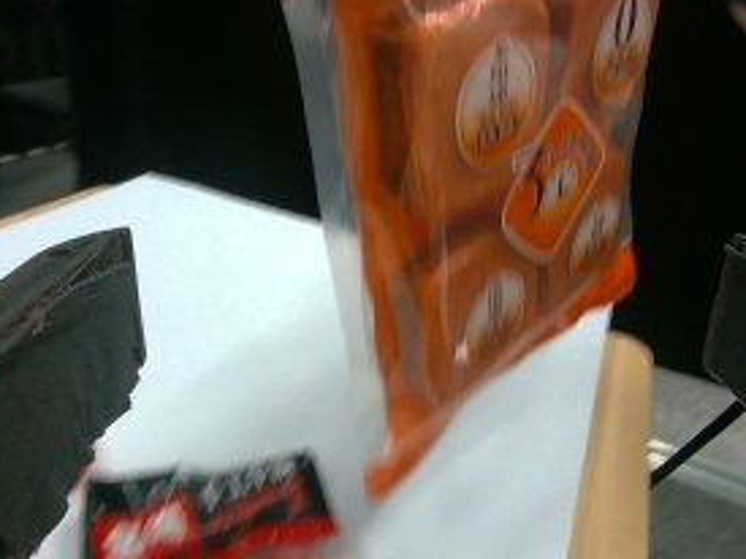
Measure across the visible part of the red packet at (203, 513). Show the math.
Real size ≈ 10.1 cm
Endpoints: (88, 530), (324, 496)
Size in the image = sqrt((324 - 88)^2 + (530 - 496)^2) = 238 px
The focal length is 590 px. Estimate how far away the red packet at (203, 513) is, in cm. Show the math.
Distance from the camera = focal length * real size / size in the image = 590 * 10.1 / 238 = 25.0 cm
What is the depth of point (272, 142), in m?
1.36
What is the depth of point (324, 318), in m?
0.44
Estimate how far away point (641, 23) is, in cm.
21.4
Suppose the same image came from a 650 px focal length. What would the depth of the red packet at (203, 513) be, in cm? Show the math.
Distance from the camera = focal length * real size / size in the image = 650 * 10.1 / 238 = 27.6 cm
